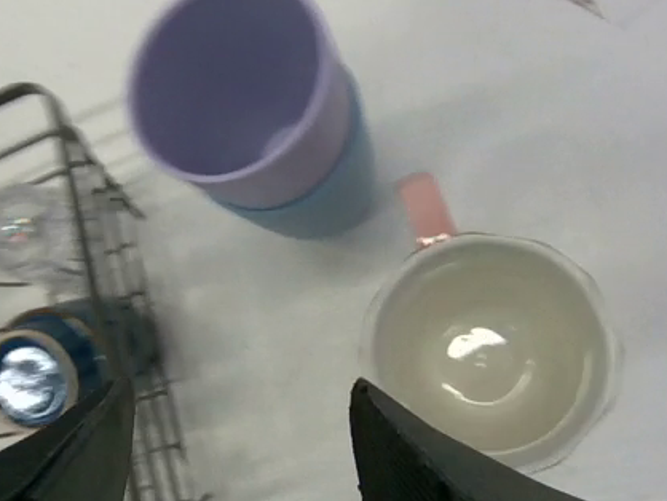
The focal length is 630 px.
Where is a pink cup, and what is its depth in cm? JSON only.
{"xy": [490, 343], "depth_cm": 31.4}
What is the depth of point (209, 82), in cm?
25.5
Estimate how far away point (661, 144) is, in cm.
29.9
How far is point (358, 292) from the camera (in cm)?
33.8
